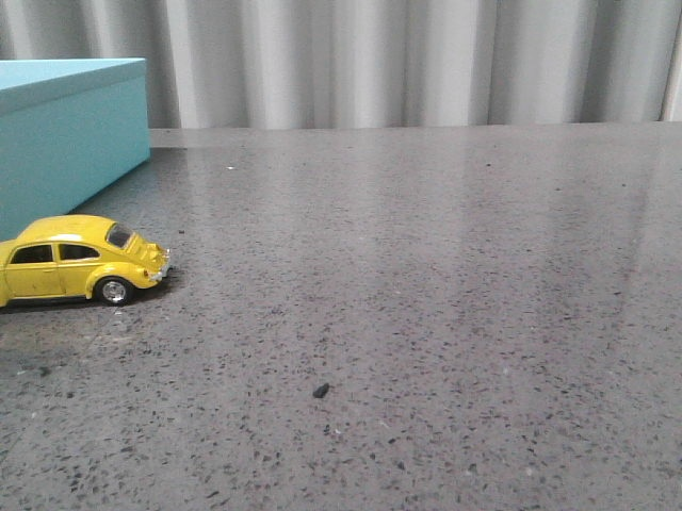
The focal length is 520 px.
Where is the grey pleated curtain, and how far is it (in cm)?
(211, 63), 71.7 cm
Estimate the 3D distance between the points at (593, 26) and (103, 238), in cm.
76.4
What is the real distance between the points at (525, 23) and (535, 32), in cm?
2.2
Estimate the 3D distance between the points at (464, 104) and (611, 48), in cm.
23.4
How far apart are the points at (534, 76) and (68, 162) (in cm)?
60.1
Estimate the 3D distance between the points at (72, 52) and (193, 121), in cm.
20.8
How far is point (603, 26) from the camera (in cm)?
75.0
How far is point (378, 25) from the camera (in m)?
0.674
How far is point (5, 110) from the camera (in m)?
0.321
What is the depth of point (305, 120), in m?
0.749
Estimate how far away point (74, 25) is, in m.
0.749
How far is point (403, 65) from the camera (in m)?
0.773
